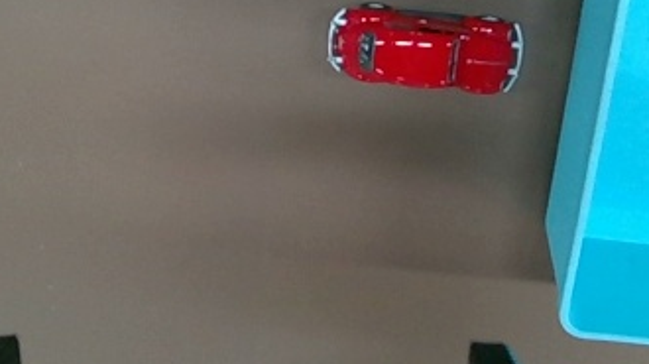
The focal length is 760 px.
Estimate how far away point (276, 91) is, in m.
0.497
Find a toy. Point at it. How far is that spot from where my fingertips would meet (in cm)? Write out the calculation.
Where the fingertips would meet: pixel (251, 361), depth ~ 16.4 cm
Toy: pixel (425, 50), depth ~ 43.1 cm
Ahead = object depth - fingertip depth = 43.1 - 16.4 = 26.7 cm
Right of the fingertips ~ 8.1 cm
Down from the fingertips ~ -7.9 cm
Straight-line distance = sqrt(ahead**2 + right**2 + down**2) = sqrt(26.7**2 + 8.1**2 + (-7.9)**2) = 29.0 cm
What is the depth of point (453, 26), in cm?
44.4
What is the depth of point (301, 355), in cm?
54.9
